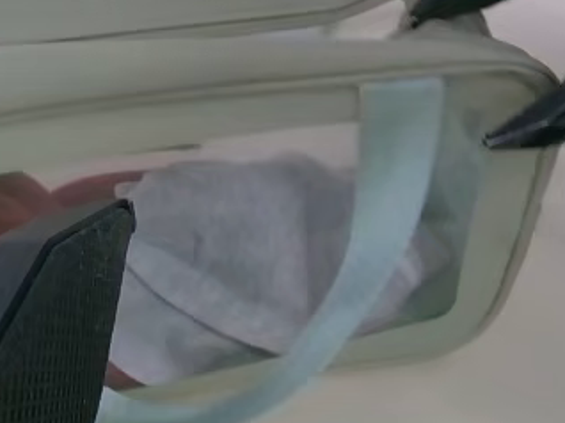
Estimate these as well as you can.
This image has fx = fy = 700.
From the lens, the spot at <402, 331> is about 271 mm away.
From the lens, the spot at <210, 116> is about 188 mm away.
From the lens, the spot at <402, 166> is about 197 mm away.
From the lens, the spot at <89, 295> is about 85 mm away.
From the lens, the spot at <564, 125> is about 191 mm away.
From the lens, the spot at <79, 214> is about 92 mm away.
